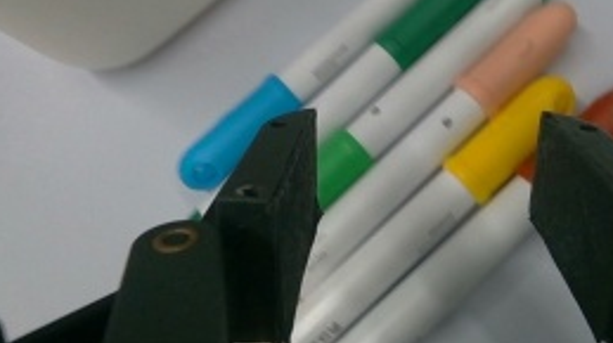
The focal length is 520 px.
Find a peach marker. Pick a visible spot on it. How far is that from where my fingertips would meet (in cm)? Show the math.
Where the fingertips would meet: at (416, 141), depth ≈ 11.2 cm
Peach marker: at (502, 60), depth ≈ 16.8 cm
Forward = object depth − fingertip depth = 16.8 − 11.2 = 5.6 cm
Right of the fingertips ≈ 3.2 cm
Down from the fingertips ≈ -2.3 cm
Total distance = √(forward² + right² + down²) = √(5.6² + 3.2² + (-2.3)²) = 6.8 cm
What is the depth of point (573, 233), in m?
0.09
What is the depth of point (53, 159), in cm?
20.0
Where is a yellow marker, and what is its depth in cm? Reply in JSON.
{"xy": [467, 171], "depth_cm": 15.6}
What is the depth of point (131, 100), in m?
0.20
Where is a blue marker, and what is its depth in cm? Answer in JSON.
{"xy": [266, 105], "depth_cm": 17.6}
